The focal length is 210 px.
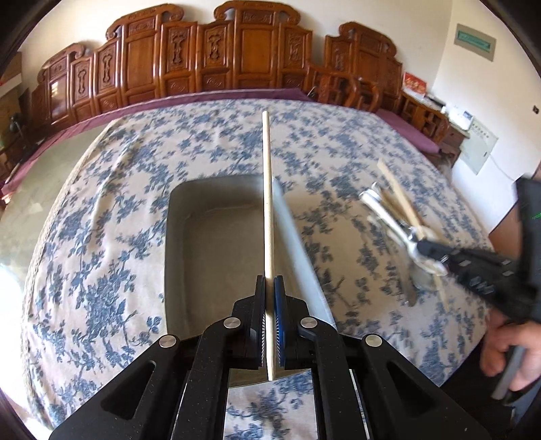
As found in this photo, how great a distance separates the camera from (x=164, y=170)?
31.4cm

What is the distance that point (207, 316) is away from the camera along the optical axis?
0.602 feet

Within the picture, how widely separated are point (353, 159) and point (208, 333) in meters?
0.43

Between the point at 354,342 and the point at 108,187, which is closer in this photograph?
the point at 354,342

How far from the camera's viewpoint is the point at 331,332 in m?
0.07

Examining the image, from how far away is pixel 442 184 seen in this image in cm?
42.1

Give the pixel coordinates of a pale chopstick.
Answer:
(267,203)

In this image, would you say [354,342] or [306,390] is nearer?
[354,342]

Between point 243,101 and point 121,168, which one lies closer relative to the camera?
point 121,168

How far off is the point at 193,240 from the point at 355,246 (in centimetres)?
20.4

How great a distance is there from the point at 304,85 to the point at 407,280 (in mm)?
1299

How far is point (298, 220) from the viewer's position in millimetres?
274

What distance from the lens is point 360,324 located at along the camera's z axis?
19.3 centimetres

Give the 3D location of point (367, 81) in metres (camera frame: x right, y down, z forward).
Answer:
(0.457, -0.698, 0.709)

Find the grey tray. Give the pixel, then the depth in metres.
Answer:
[209,257], 0.224 metres

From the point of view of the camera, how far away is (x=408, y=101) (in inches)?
42.91

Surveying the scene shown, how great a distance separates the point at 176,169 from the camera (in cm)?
31.7

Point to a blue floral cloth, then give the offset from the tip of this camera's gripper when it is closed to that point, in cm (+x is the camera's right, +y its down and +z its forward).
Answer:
[101, 237], offset (-23.4, -2.5, 8.9)

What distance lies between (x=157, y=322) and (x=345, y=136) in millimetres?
547

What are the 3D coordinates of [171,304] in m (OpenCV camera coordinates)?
(-0.080, 0.060, 0.148)
